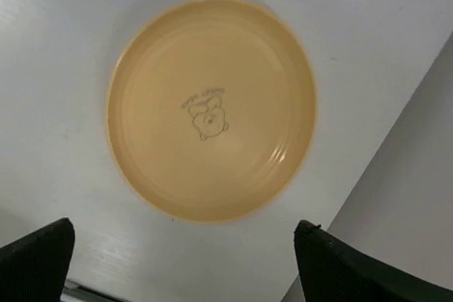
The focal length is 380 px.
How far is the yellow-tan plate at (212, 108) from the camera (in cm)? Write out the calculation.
Real size: about 19.6 cm
Opposite edges: (107, 110), (315, 110)
Apparent size = 315 - 107 = 208 px
Depth = focal length * real size / apparent size = 380 * 19.6 / 208 = 35.8 cm
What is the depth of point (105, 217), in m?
0.352
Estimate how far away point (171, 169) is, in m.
0.353
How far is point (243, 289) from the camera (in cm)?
42.2
